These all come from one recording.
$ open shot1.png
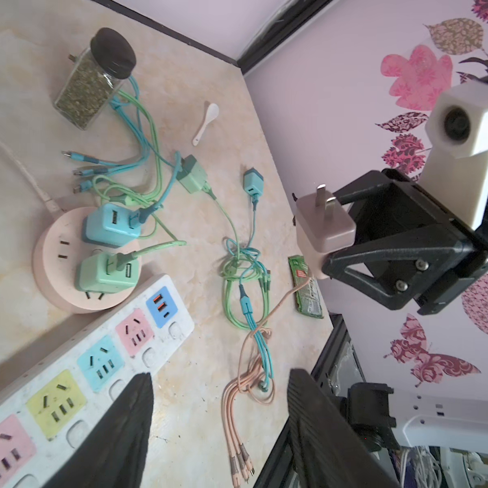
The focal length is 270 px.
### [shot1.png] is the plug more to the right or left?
Right

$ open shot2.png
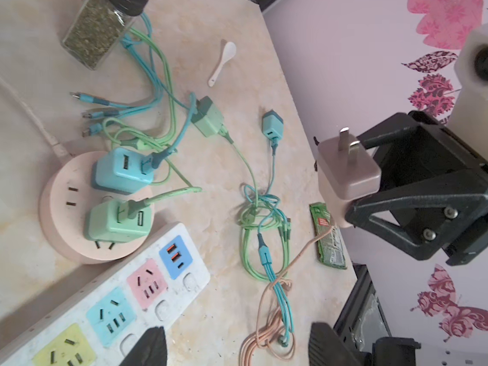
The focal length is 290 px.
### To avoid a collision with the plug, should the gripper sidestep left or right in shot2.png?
Left

